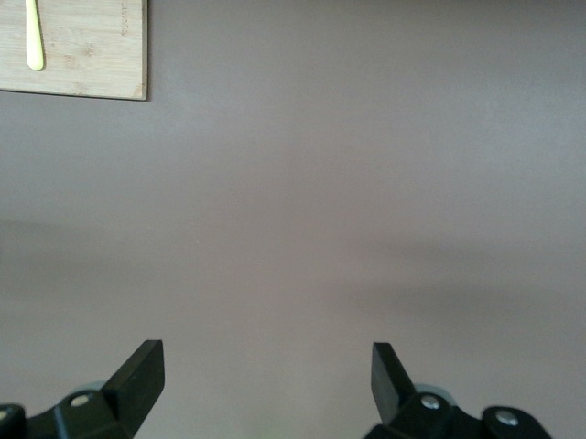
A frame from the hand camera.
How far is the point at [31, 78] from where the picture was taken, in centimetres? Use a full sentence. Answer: The point at [31, 78] lies at roughly 53.7 centimetres from the camera.
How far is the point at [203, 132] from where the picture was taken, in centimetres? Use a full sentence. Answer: The point at [203, 132] lies at roughly 55.4 centimetres from the camera.
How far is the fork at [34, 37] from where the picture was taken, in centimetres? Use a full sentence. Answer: The fork at [34, 37] lies at roughly 52.2 centimetres from the camera.
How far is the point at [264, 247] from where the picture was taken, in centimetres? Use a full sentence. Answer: The point at [264, 247] lies at roughly 58.5 centimetres from the camera.
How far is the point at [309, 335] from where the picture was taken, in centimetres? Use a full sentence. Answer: The point at [309, 335] lies at roughly 61.0 centimetres from the camera.
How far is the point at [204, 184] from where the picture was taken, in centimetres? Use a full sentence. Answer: The point at [204, 184] lies at roughly 56.9 centimetres from the camera.
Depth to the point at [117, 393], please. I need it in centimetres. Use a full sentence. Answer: The distance from the camera to the point at [117, 393] comes out to 11.3 centimetres.
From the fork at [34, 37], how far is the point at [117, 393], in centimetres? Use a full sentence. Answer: The Euclidean distance from the fork at [34, 37] to the point at [117, 393] measures 62.0 centimetres.
